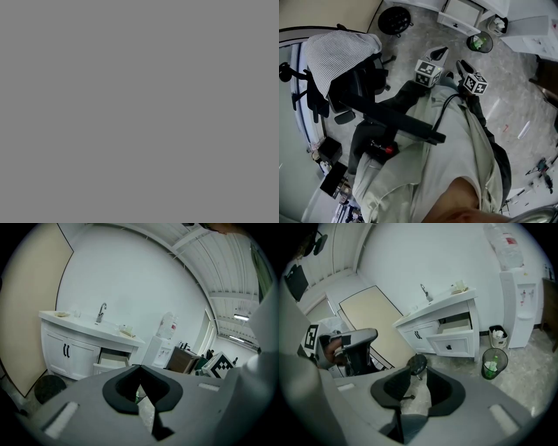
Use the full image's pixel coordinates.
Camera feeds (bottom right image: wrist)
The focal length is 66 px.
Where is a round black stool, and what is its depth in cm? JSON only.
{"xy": [416, 363], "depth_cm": 87.2}
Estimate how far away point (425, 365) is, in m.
0.810
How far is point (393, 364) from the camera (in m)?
1.048
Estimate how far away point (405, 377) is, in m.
0.093
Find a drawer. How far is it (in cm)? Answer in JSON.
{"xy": [451, 345], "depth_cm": 38.2}
